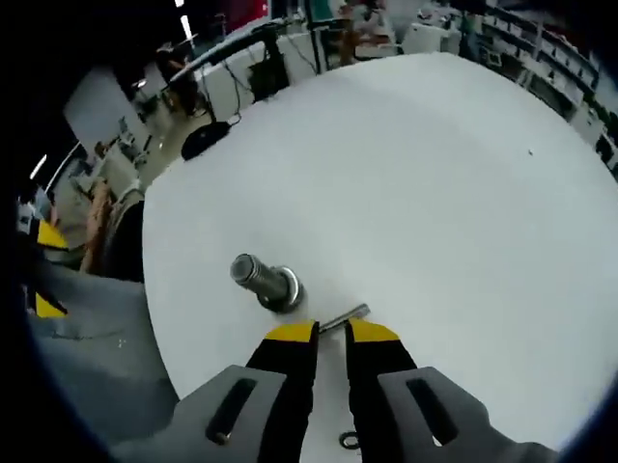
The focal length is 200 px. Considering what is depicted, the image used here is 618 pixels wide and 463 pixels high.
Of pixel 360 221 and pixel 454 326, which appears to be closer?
pixel 454 326

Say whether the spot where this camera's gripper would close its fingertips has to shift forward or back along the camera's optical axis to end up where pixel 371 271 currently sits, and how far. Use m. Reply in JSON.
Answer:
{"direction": "forward", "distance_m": 0.035}

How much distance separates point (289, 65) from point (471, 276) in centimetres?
208.5

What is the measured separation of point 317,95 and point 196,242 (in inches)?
13.71

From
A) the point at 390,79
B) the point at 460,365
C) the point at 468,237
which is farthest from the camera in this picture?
the point at 390,79

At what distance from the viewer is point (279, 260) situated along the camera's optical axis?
0.604 ft

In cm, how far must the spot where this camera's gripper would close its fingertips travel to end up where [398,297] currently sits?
5.2

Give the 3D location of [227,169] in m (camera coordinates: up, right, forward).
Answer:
(0.093, -0.146, 0.274)

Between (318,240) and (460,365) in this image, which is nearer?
(460,365)

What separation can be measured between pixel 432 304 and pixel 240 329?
0.17m

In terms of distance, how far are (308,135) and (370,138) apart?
89mm

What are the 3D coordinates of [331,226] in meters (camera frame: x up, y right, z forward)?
(0.004, 0.007, 0.192)

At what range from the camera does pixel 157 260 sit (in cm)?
21.9

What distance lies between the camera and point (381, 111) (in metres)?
0.28

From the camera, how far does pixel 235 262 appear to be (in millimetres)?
112

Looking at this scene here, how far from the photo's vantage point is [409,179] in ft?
0.66

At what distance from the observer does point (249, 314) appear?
163 mm

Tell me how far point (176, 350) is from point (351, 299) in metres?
0.20

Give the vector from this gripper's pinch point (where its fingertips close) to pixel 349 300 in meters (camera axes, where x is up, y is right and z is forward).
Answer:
(0.000, 0.009, 0.028)

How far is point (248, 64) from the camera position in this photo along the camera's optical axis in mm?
1252

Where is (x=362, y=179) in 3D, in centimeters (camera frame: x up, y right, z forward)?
(5.5, 4.1, 21.2)

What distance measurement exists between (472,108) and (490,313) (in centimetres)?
36.8

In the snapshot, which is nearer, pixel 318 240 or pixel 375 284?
pixel 375 284

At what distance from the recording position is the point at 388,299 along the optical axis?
149mm

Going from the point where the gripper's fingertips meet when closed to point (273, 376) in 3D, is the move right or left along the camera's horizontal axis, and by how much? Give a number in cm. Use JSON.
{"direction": "left", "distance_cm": 2.8}

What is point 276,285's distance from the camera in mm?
134

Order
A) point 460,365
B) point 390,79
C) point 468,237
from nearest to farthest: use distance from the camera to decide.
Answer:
point 460,365
point 468,237
point 390,79
